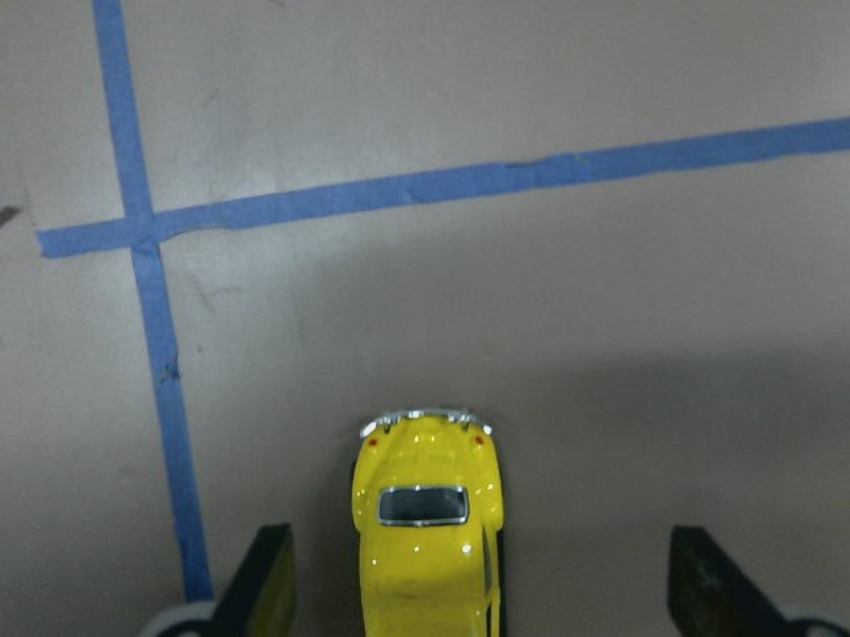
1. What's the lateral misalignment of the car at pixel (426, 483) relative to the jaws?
Left: 1.3 cm
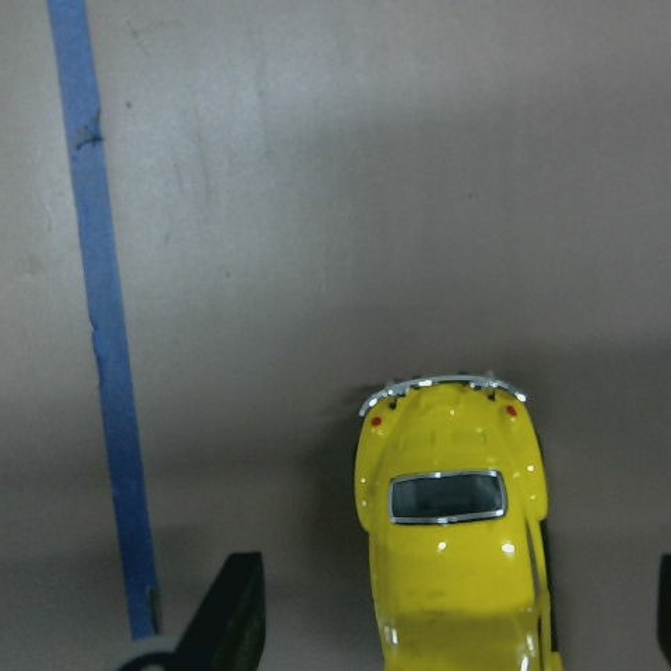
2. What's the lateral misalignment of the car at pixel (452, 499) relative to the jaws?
Left: 0.2 cm
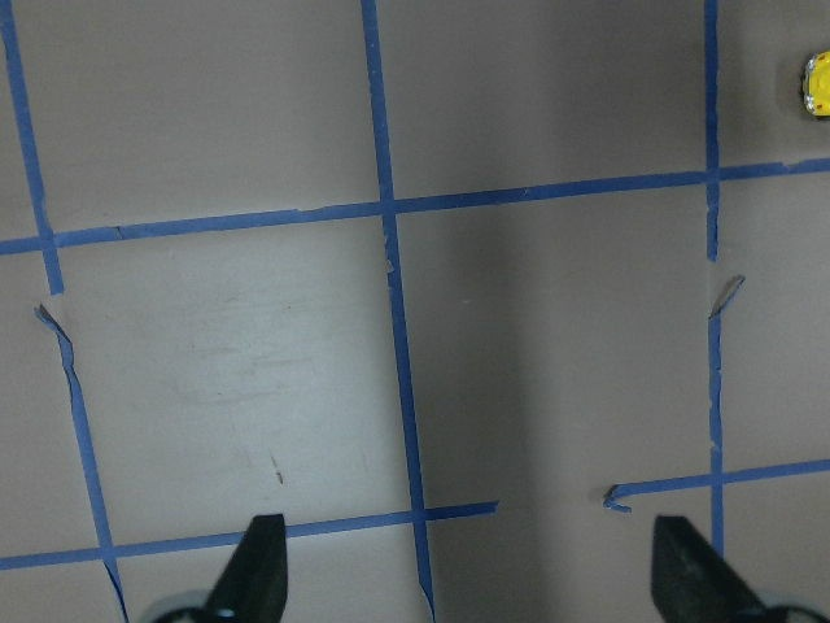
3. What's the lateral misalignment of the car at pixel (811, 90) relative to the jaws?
Right: 27.1 cm
